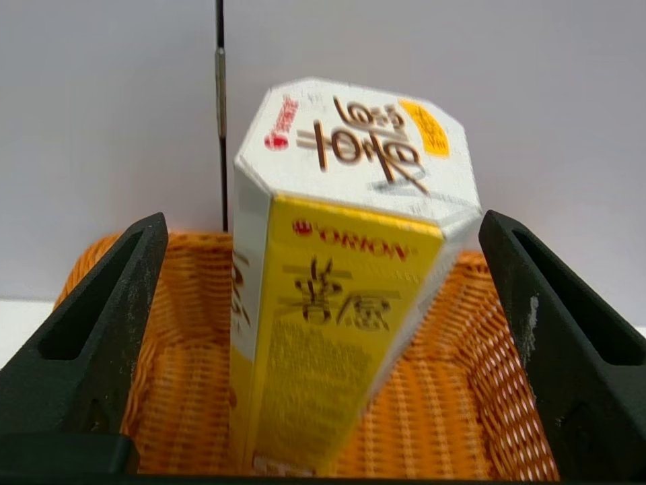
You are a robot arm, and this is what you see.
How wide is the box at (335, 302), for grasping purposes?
5.9cm.
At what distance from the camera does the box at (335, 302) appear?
12.1cm.
